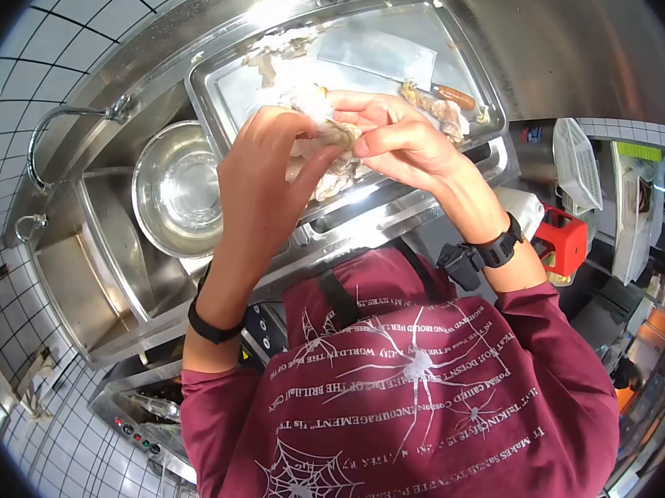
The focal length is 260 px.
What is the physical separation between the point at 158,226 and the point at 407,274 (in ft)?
2.375

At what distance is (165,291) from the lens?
626 millimetres

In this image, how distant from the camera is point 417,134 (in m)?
0.179

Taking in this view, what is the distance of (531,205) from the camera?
949mm

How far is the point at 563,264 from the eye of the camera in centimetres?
102.9

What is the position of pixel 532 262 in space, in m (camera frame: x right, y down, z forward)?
(0.250, 0.019, 0.248)

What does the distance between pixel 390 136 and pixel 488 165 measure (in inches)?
17.19

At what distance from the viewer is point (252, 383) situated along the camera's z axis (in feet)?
0.925

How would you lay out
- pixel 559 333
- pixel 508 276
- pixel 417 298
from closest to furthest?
pixel 559 333 → pixel 508 276 → pixel 417 298

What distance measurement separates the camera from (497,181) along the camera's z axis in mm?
488

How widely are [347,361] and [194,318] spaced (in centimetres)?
17.4

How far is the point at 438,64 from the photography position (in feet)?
1.297

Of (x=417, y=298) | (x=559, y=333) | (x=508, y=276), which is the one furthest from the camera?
(x=417, y=298)

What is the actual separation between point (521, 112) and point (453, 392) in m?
0.585

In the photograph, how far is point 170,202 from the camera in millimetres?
678

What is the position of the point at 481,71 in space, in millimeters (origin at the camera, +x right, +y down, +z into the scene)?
(327, -390, 389)

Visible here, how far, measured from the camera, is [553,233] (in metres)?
1.026

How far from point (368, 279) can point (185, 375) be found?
1.003 ft

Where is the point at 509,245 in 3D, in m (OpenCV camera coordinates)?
(0.199, -0.003, 0.239)

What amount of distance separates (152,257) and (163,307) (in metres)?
0.327

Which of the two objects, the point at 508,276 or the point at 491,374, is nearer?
the point at 491,374
